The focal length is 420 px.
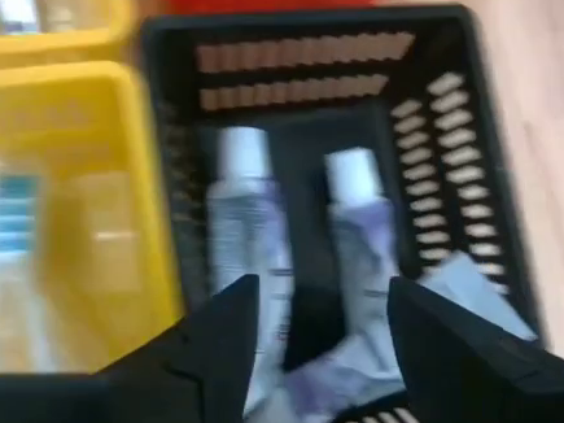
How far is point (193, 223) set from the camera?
134mm

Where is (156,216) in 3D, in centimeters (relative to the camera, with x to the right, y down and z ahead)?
(-3.3, 0.1, 11.2)

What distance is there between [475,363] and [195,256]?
81 millimetres

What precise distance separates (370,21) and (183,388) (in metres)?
0.125

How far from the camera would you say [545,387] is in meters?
0.054

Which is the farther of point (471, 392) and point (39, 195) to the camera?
point (39, 195)

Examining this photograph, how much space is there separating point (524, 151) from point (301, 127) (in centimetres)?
11.3

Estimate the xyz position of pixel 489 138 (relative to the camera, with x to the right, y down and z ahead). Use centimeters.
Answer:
(7.0, -2.5, 13.9)

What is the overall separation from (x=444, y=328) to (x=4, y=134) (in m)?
0.133

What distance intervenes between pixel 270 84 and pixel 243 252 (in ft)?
0.205

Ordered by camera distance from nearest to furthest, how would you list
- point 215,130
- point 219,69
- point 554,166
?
point 219,69
point 215,130
point 554,166

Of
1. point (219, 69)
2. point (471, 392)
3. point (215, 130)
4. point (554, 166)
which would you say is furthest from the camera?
point (554, 166)

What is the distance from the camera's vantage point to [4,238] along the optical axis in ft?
0.407

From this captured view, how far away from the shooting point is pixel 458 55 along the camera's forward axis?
0.147 m

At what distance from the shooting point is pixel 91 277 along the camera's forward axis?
15.8 cm

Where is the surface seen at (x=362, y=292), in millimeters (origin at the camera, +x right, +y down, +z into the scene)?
(30, 31, 158)

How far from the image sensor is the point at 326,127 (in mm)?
181

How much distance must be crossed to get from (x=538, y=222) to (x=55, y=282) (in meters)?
0.213

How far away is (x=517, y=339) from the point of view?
2.78 inches

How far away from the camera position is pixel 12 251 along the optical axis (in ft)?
0.406

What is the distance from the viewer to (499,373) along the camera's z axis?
0.060 m

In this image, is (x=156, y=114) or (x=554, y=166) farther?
(x=554, y=166)

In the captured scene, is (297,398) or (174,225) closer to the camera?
(174,225)
